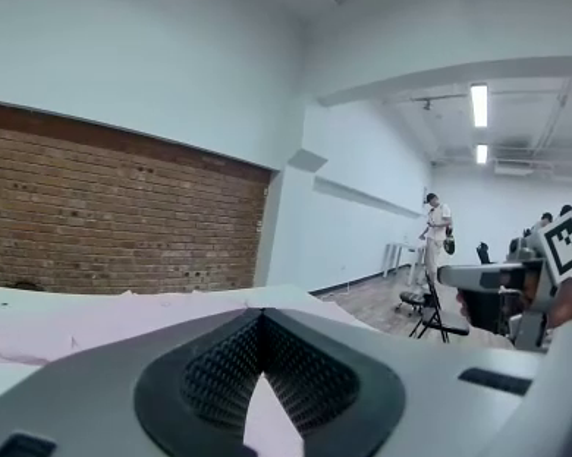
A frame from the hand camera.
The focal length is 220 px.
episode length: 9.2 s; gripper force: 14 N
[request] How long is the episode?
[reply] The episode is 9.2 s long.
[request] What is the distance between the camera and the spot at pixel (84, 324)? Measure in cm. Format: JSON
[reply] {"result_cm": 36}
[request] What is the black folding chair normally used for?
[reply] sitting on
[request] Camera distance of the point at (170, 211)? Measure in cm. Format: JSON
[reply] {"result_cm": 147}
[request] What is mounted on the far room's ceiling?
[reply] long bright lights
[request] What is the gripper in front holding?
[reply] nothing visible
